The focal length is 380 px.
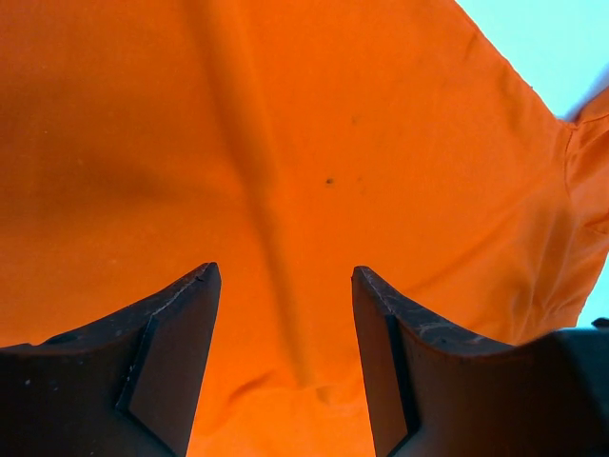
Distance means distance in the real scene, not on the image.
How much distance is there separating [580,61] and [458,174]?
0.136 metres

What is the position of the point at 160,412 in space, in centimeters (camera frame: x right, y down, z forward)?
(-3.3, 4.4, 9.0)

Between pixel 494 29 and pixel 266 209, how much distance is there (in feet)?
0.603

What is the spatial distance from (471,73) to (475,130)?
0.132ft

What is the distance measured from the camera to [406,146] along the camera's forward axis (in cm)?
23.6

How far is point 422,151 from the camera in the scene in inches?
9.63

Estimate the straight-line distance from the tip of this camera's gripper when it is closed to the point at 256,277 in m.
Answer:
0.076

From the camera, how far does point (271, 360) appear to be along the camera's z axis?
0.257 meters

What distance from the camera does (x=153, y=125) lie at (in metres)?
0.164

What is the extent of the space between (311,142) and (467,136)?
125 mm

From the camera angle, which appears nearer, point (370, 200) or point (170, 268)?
point (170, 268)

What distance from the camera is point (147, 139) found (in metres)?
0.165

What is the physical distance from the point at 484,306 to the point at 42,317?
13.95 inches

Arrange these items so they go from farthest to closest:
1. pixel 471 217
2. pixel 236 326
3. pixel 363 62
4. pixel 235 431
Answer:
1. pixel 471 217
2. pixel 235 431
3. pixel 236 326
4. pixel 363 62

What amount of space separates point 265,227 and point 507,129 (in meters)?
0.199

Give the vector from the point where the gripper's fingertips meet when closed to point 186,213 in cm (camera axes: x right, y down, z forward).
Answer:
(-5.0, -2.6, 3.7)

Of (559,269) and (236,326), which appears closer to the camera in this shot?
(236,326)

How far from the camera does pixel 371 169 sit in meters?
0.230

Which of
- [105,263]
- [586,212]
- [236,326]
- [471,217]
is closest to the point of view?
[105,263]

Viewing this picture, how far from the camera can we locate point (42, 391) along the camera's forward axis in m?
0.052

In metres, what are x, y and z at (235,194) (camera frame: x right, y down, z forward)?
(-0.032, -0.019, 0.195)

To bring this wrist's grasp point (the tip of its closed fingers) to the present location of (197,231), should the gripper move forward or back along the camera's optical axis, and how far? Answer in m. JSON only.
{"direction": "forward", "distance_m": 0.044}

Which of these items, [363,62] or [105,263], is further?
[363,62]

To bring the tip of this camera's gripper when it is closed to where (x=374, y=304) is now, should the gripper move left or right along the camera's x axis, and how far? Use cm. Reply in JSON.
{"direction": "right", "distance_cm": 2.7}

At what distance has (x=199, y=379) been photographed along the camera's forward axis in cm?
12.5

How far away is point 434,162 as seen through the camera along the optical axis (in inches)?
9.98

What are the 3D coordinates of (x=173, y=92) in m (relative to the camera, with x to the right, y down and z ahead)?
(-0.054, -0.061, 0.162)
